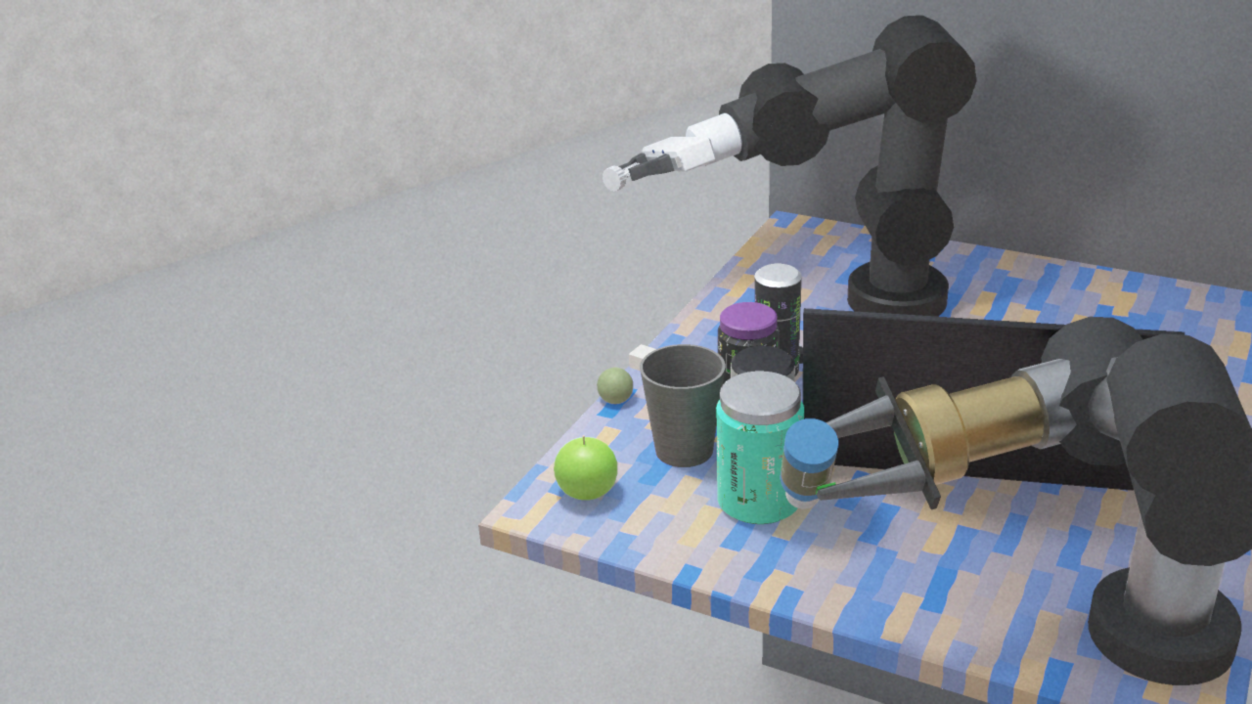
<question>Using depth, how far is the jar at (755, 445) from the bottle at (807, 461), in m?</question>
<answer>about 0.2 metres</answer>
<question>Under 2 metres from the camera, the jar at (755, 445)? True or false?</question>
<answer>true</answer>
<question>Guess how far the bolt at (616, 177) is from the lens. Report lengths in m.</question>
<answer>about 1.6 metres</answer>
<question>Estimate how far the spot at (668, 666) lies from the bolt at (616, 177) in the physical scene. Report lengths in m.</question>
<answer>about 1.2 metres</answer>
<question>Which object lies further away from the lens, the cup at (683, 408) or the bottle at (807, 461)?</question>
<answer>the cup</answer>
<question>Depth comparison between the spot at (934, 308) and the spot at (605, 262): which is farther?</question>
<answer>the spot at (605, 262)</answer>
